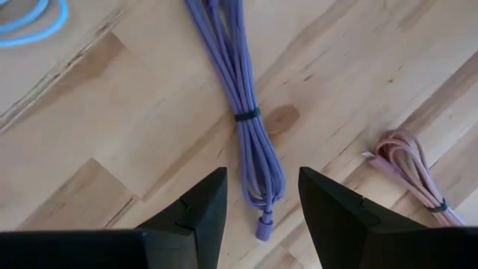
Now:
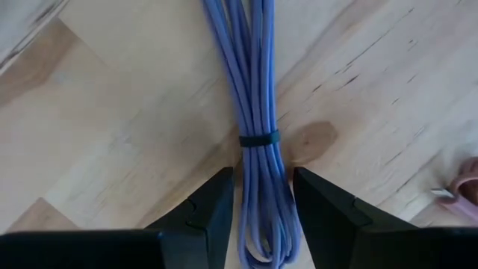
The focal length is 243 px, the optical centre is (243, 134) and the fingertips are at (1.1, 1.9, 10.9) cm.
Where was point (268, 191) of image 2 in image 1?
[259, 152]
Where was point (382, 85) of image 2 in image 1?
[328, 81]
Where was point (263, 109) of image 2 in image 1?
[249, 96]
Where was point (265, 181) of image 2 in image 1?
[256, 144]
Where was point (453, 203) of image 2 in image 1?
[375, 161]
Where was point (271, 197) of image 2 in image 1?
[262, 155]
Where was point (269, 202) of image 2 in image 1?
[261, 159]
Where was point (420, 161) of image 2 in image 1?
[355, 132]
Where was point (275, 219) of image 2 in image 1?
[266, 171]
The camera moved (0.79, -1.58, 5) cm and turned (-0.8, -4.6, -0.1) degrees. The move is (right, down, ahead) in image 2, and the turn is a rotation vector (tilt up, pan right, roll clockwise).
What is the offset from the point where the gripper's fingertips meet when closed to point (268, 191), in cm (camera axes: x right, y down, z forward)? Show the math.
Same point in image 1: (259, 152)
Lens distortion: small
Without the rotation = (259, 152) rotated by (0.8, 4.6, 0.1) degrees = (279, 149)
Disparity in y = 149 − 191 = -42 px
Pixels from centre = 149 − 134 = 15 px
Depth = (focal length × move down − pixels from centre × move ahead) ÷ disparity = (243 × (-1.58) − 15 × 5) ÷ (-42) = (-383.94 − 75) ÷ (-42) = -458.94 ÷ (-42) = 10.9 cm
Right of the camera = (x − centre x) × depth ÷ focal length = (268 − 243) × 10.9 ÷ 243 = 1.1 cm
Down from the camera = (y − centre y) × depth ÷ focal length = (191 − 134) × 10.9 ÷ 243 = 2.6 cm
From the fingertips = (right, down, depth) − fingertips = (1.1, 2.6, 10.9) − (1.1, 1.9, 10.9) = (0.0, 0.7, 0.0) cm
Between the fingers? yes
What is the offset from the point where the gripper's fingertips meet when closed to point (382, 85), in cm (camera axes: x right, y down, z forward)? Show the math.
Same point in image 1: (328, 81)
Lens distortion: small
Without the rotation = (328, 81) rotated by (0.8, 4.6, 0.1) degrees = (351, 76)
Disparity in x = 351 − 382 = -31 px
Pixels from centre = 351 − 243 = 108 px
Depth = (focal length × move right − pixels from centre × move ahead) ÷ disparity = (243 × 0.79 − 108 × 5) ÷ (-31) = (191.97 − 540) ÷ (-31) = -348.03 ÷ (-31) = 11.2 cm
Right of the camera = (x − centre x) × depth ÷ focal length = (382 − 243) × 11.2 ÷ 243 = 6.4 cm
Down from the camera = (y − centre y) × depth ÷ focal length = (85 − 134) × 11.2 ÷ 243 = -2.3 cm
From the fingertips = (right, down, depth) − fingertips = (6.4, -2.3, 11.2) − (1.1, 1.9, 10.9) = (5.3, -4.2, 0.3) cm
Between the fingers? no
